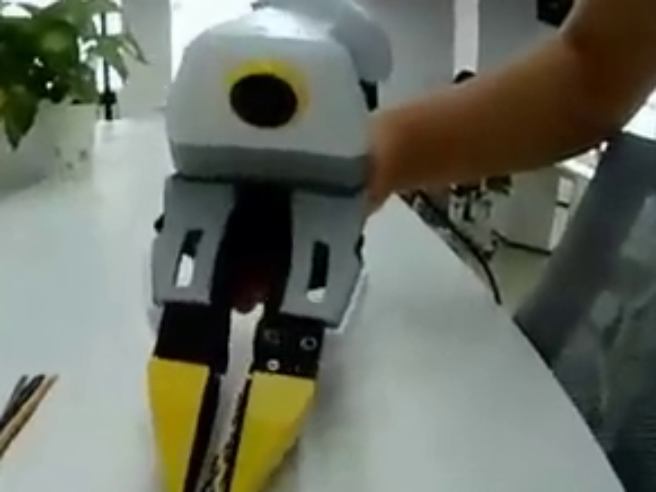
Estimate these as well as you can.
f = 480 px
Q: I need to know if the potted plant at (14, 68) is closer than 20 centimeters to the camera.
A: No
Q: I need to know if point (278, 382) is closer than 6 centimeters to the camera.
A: No
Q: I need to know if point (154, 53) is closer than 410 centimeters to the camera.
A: No
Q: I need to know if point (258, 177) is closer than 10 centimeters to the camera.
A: No
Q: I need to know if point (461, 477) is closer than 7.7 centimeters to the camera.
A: No
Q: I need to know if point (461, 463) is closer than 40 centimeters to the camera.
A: Yes
